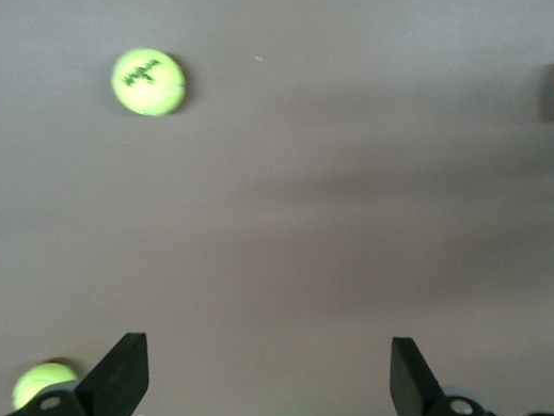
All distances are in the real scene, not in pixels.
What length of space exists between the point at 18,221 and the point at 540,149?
0.682 m

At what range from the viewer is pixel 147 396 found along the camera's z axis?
60.6cm

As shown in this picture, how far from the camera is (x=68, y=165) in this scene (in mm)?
492

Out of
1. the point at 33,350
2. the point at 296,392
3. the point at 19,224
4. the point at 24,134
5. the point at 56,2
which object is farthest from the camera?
the point at 296,392

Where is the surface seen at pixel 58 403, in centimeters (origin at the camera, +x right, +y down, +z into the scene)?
(-5.6, 5.0, 10.8)

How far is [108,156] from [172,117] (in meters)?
0.088

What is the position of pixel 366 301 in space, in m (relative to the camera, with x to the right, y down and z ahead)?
(0.130, 0.135, 0.596)

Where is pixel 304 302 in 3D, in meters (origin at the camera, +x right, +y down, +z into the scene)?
(0.040, 0.133, 0.585)

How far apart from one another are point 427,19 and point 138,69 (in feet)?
1.103

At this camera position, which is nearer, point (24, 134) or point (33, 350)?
point (24, 134)

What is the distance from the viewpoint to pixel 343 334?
60.9cm

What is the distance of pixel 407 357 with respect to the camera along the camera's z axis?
0.428 ft

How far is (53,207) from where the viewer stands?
50.6 cm

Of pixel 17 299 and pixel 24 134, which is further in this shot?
pixel 17 299

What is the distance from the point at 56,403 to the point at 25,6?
18.41 inches

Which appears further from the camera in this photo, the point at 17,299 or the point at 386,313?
the point at 386,313

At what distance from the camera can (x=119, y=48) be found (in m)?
0.459

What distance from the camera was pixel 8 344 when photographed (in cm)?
55.6

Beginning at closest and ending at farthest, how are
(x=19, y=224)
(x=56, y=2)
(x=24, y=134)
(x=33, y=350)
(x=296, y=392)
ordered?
(x=56, y=2) → (x=24, y=134) → (x=19, y=224) → (x=33, y=350) → (x=296, y=392)

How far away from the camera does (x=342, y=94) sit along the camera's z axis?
0.499m

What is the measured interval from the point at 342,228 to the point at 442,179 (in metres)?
0.151

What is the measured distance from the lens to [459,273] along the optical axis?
599 mm

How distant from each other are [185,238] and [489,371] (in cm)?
53.8
